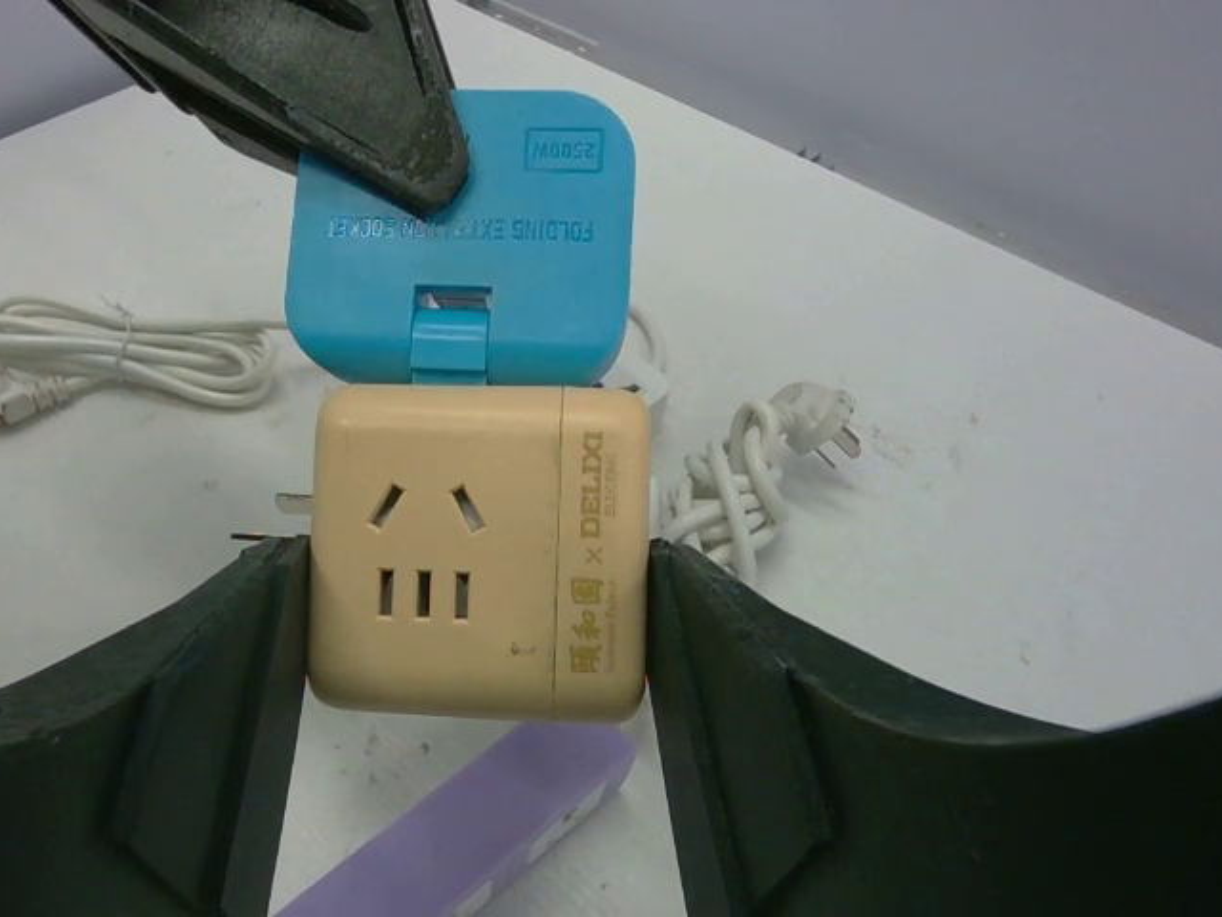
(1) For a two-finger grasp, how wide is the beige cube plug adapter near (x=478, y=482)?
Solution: Roughly 0.055 m
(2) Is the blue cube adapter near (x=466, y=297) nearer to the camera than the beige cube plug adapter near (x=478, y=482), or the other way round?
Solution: The beige cube plug adapter
